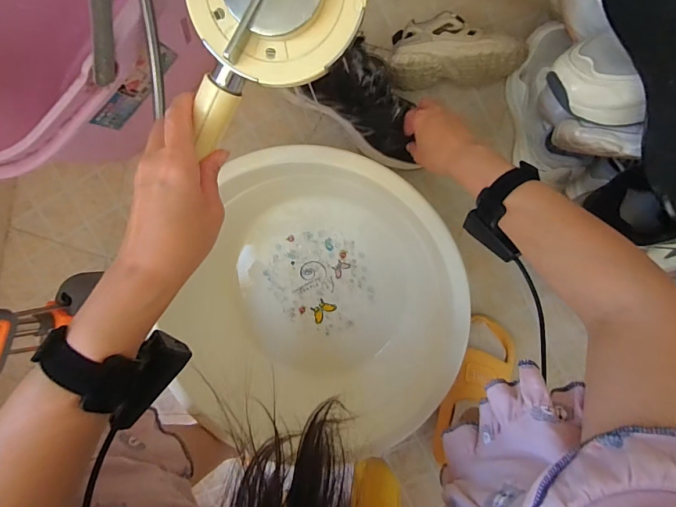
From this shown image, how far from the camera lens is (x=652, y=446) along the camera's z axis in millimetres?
195

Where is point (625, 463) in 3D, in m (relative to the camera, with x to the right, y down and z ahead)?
(0.145, 0.106, 0.193)

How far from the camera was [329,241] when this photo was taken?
66.8cm

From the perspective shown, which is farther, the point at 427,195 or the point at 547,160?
the point at 427,195

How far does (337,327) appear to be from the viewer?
0.687m

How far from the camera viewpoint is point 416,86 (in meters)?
0.593

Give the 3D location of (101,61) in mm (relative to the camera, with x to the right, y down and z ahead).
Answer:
(-253, -205, 410)

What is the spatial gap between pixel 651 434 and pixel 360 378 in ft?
1.642

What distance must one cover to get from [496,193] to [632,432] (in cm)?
23.3

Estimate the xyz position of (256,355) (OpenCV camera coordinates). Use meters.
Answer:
(-0.133, 0.167, 0.625)

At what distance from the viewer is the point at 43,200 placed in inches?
27.61

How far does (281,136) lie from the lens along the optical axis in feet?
2.098

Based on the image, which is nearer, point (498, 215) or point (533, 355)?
point (498, 215)

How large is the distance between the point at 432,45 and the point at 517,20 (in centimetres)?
16.2

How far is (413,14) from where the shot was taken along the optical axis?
0.605m

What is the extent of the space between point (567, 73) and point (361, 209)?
32.9cm

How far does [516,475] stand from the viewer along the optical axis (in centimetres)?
25.5

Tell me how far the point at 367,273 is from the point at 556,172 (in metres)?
0.323

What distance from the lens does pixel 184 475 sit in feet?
1.378

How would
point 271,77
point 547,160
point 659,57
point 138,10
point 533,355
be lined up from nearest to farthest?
point 271,77, point 659,57, point 138,10, point 547,160, point 533,355

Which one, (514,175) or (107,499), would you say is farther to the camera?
(514,175)

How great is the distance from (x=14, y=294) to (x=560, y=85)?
94.3 centimetres

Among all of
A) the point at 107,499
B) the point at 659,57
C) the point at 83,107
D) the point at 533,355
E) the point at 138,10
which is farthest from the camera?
the point at 533,355
